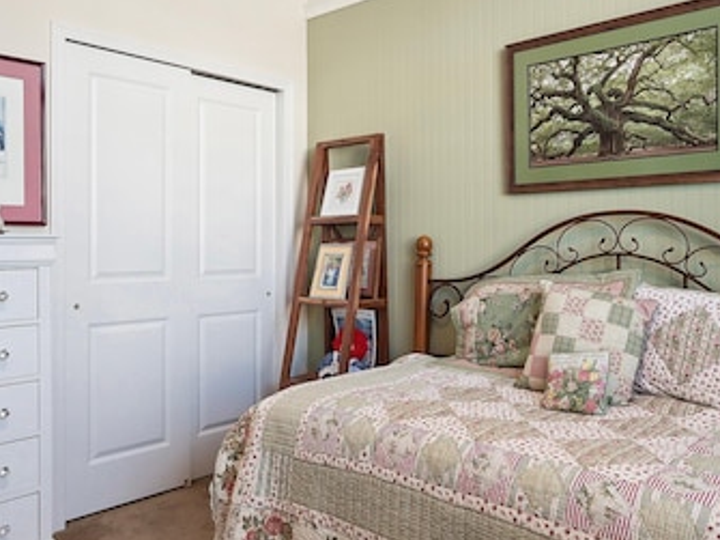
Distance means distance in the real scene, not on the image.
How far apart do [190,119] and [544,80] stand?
1.65 metres

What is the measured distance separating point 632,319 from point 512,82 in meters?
1.24

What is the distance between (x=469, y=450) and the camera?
5.19 feet

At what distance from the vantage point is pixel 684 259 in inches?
90.5

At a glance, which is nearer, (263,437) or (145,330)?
(263,437)

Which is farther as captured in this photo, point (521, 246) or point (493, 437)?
point (521, 246)

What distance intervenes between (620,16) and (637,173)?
611mm

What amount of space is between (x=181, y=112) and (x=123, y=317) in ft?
3.27

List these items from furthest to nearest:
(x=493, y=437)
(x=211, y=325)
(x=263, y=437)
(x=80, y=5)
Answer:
(x=211, y=325)
(x=80, y=5)
(x=263, y=437)
(x=493, y=437)

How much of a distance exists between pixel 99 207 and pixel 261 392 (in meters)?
1.29

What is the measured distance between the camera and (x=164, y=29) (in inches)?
117

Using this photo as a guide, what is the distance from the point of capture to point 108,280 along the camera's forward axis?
2830 millimetres

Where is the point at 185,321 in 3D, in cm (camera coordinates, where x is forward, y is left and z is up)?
(311, 84, -25)

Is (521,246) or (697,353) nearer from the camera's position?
(697,353)

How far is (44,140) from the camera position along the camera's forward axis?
2600 millimetres

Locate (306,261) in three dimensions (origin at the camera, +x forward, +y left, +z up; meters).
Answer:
(3.35, 0.28, 0.04)

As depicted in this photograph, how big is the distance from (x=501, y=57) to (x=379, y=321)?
1.36 m

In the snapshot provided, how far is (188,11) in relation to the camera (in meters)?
3.06

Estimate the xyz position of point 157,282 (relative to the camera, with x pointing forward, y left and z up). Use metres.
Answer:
(3.00, 0.94, -0.06)

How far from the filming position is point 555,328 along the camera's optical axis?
209 cm

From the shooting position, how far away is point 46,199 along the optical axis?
2605 millimetres

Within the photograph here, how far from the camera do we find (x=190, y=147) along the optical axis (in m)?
3.11

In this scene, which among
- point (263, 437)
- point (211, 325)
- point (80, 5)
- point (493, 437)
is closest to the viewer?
point (493, 437)
